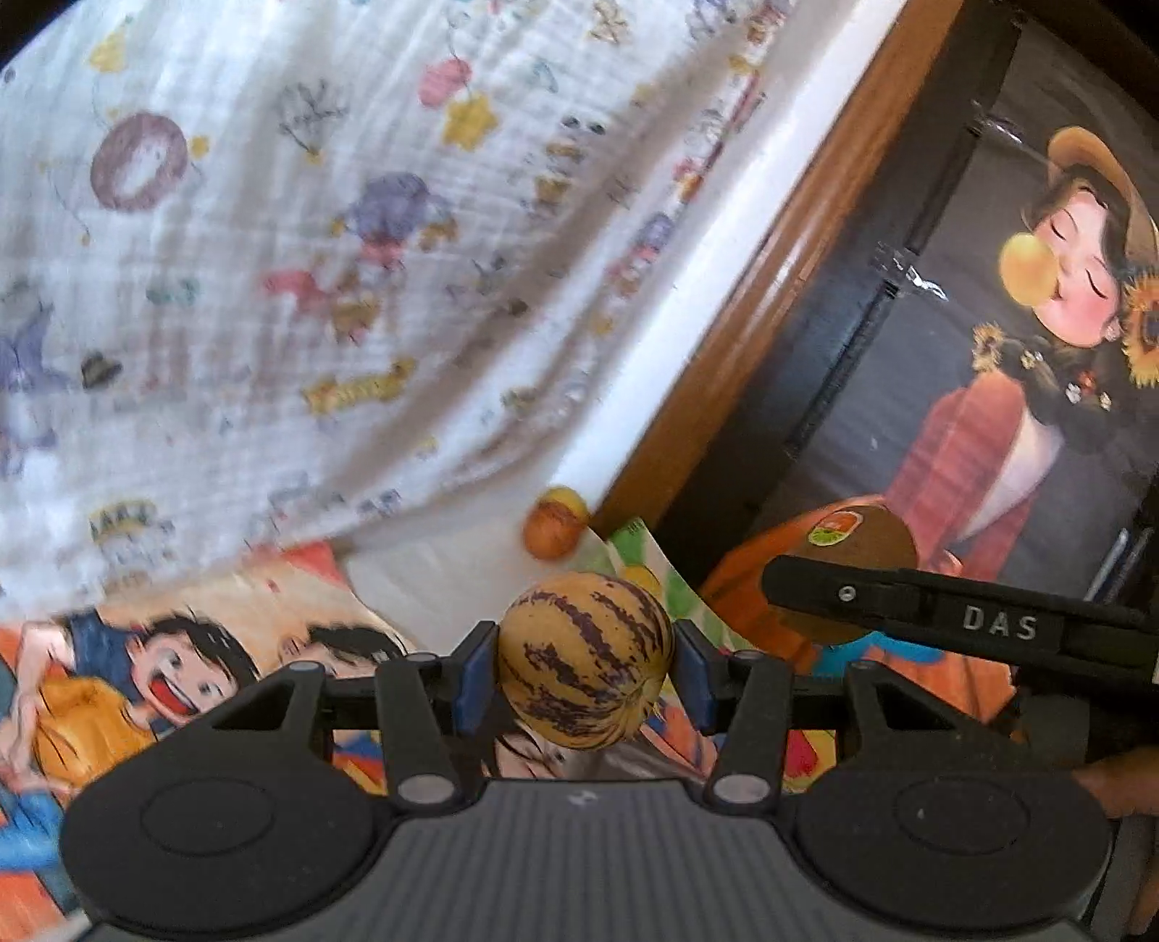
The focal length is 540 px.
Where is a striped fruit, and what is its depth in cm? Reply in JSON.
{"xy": [585, 642], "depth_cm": 12.5}
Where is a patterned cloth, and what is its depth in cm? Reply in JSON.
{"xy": [319, 259], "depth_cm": 19.3}
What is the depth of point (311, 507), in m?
0.307
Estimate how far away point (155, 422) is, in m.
0.169
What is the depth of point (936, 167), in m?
0.619
